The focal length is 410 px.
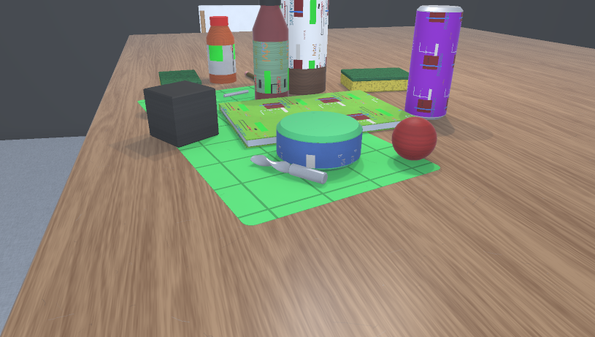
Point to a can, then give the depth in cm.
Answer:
[433,60], 49.2 cm

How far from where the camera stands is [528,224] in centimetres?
30.5

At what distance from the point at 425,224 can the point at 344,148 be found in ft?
0.353

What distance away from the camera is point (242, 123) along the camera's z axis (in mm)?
479

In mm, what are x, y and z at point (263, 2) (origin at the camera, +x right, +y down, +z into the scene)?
(-45, -219, 542)

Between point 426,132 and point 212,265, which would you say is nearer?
point 212,265

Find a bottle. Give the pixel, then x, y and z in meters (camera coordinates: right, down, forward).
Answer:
[270, 50], at (-0.037, -0.160, 0.556)

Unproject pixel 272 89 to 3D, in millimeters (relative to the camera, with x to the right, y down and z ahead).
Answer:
(-35, -111, 579)

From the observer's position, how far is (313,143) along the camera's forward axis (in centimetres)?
36.8

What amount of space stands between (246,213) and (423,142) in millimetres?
181

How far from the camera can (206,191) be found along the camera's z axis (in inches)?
13.67

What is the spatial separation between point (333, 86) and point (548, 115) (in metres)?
0.314

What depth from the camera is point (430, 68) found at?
497mm

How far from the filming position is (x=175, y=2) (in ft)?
8.539

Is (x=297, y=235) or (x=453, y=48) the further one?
(x=453, y=48)

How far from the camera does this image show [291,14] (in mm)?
589

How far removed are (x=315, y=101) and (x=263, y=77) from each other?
0.270 ft

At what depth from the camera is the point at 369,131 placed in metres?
0.483

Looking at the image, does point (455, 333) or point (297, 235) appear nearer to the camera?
point (455, 333)

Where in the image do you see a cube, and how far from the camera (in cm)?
[182,112], 42.4 cm
